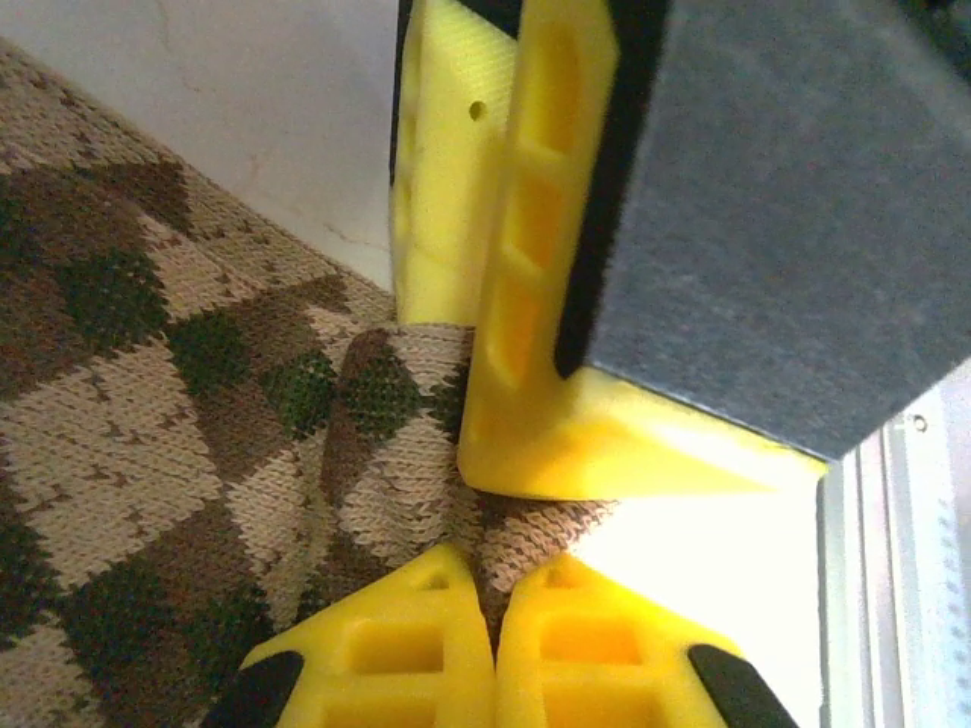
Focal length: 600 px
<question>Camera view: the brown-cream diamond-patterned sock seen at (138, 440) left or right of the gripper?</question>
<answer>Left</answer>
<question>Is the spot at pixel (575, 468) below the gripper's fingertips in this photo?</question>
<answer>No</answer>
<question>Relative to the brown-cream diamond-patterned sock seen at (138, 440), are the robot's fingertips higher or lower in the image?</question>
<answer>Lower</answer>
